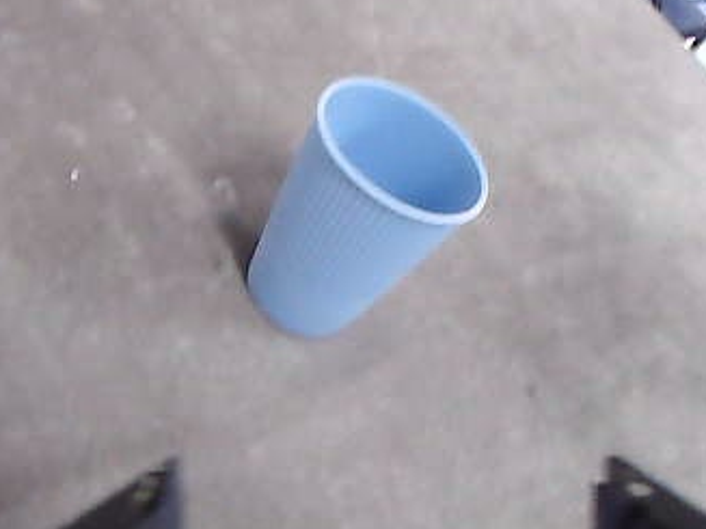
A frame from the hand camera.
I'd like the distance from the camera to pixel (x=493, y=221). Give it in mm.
600 mm
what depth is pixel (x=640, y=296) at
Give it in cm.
62.4 cm
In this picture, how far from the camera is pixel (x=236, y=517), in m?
0.386 m
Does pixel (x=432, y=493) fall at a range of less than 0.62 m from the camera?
yes
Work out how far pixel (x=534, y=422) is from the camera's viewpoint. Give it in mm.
503 mm
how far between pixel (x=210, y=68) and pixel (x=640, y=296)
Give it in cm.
30.3 cm
